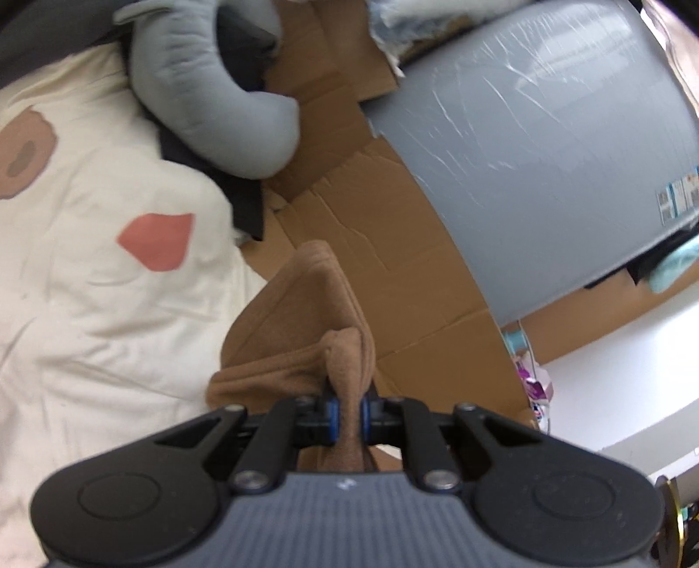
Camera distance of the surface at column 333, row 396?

Roughly 4 inches.

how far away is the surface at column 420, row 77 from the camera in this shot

Estimated at 15 inches.

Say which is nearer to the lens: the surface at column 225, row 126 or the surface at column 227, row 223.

The surface at column 225, row 126, by the look of it.

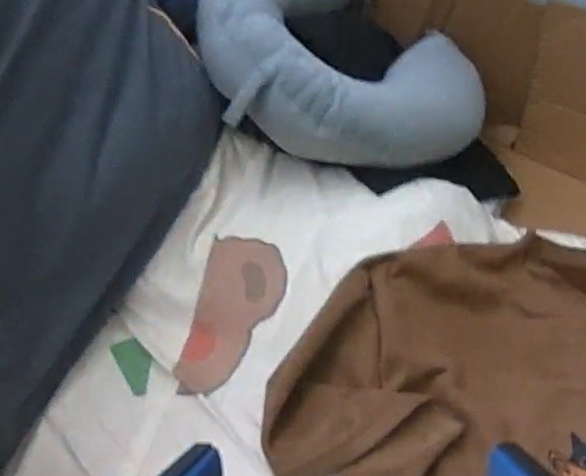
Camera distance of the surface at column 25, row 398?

Roughly 19 inches.

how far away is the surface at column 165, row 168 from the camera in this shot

Estimated at 21 inches.

